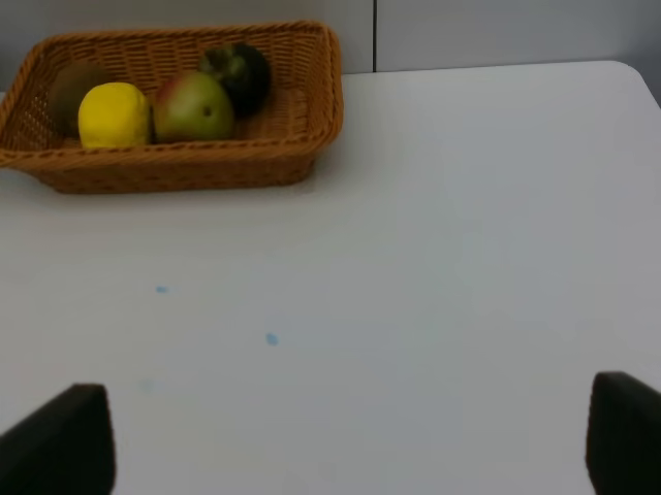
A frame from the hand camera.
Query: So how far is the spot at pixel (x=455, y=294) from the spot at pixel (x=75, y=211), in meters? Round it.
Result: approx. 0.33 m
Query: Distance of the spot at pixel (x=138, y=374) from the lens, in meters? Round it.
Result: approx. 0.43 m
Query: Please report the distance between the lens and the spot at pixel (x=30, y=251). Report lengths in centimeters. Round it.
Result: approx. 51 cm
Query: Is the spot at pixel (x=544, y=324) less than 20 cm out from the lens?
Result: no
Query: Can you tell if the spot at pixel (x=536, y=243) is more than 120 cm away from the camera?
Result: no
